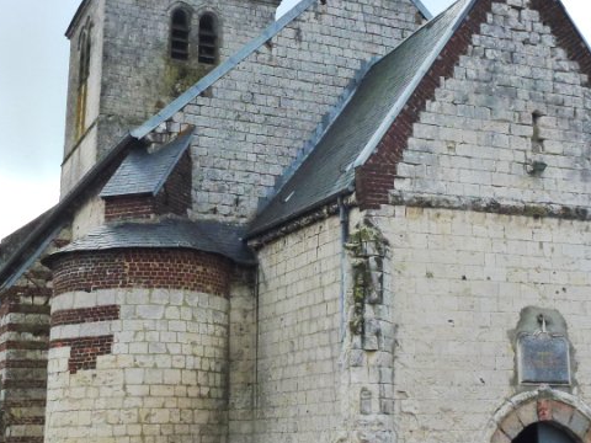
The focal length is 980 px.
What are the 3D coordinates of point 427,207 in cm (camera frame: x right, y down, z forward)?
(177, -19, 1295)

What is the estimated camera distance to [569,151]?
14006 mm

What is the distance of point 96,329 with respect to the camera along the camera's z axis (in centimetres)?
1477

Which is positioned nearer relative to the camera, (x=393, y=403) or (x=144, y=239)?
(x=393, y=403)

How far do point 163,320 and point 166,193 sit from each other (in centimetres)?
226

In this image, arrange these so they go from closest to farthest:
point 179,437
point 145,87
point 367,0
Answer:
point 179,437 < point 367,0 < point 145,87

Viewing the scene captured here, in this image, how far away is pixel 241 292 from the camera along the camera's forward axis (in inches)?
609

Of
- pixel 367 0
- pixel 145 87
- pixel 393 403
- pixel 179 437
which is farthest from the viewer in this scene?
pixel 145 87

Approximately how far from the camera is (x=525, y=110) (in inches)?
546

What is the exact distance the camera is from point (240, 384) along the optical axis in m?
15.1

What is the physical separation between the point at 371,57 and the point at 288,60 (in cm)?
191

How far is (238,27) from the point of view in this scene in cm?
2687

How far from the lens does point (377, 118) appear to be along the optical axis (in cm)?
1447

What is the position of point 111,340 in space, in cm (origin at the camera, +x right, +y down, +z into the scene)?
(-270, 175, 1461)

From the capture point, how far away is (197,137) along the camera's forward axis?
1674 cm

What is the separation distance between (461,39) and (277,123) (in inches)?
182

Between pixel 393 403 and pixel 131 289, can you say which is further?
pixel 131 289

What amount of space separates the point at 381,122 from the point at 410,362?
136 inches

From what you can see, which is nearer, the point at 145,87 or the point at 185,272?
the point at 185,272

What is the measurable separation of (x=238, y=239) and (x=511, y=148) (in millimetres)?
4822

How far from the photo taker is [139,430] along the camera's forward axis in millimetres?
14340

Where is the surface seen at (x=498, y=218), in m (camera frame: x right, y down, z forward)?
(2.79, -0.04, 13.31)

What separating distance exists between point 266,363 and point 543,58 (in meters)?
6.16
